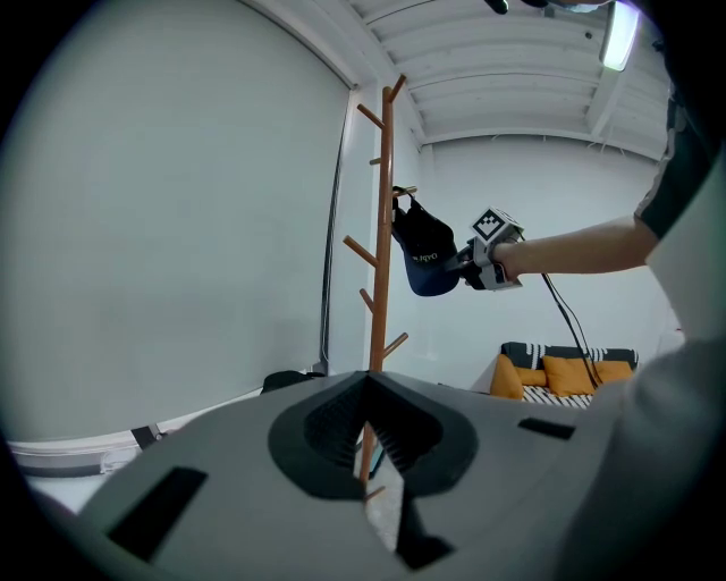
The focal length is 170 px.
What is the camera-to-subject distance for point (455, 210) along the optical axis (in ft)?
4.604

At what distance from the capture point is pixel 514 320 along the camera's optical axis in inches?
46.24

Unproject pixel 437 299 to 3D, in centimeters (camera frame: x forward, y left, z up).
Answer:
(151.8, -67.7, -8.0)

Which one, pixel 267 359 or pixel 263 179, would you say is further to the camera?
pixel 267 359

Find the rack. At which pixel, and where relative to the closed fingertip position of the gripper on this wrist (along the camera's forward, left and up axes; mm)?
(385,251), offset (258, -37, 139)

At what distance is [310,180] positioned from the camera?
0.720 m

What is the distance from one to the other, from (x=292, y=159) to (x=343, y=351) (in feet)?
3.205

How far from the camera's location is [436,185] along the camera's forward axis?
1.467 metres

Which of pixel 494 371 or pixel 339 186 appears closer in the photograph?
pixel 339 186

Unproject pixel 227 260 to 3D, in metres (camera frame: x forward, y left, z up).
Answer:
(0.479, 0.458, 0.101)

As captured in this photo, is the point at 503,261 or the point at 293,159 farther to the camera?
the point at 293,159

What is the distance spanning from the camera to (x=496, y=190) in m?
1.201

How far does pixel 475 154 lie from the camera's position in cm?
124.3

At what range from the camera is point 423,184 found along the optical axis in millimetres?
1499

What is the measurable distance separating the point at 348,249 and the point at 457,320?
1.186 meters

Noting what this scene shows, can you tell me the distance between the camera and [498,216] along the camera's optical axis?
286 millimetres

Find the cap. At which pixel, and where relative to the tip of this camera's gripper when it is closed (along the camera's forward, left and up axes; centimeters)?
(425,255), offset (31.5, -15.1, 14.3)

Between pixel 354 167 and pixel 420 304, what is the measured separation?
1.268 meters

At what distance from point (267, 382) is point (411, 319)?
3.841ft
